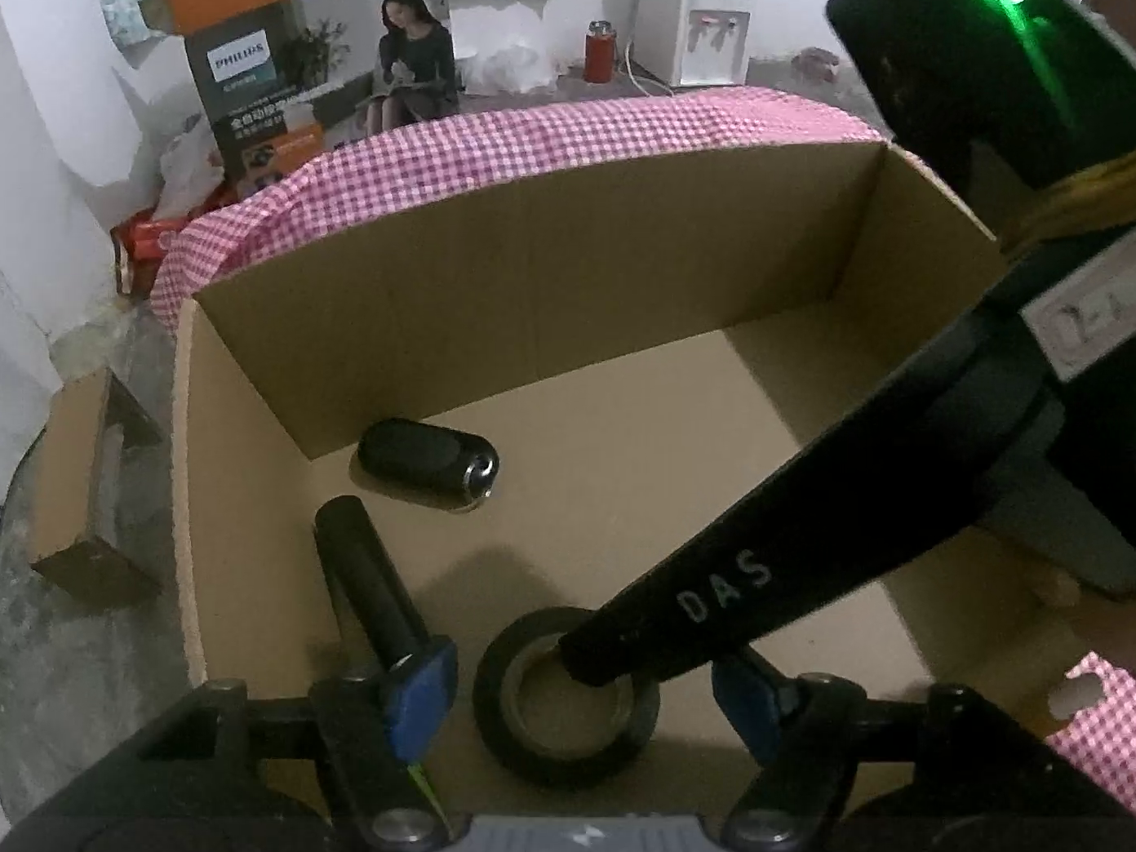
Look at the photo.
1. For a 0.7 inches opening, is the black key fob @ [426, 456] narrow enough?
No.
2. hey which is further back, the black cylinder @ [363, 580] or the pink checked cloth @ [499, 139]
The pink checked cloth.
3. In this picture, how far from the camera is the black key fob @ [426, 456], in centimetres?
Approx. 25.4 centimetres.
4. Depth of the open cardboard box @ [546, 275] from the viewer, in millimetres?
Approx. 247 millimetres.
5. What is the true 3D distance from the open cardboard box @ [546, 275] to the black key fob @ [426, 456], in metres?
Approx. 0.093 metres.
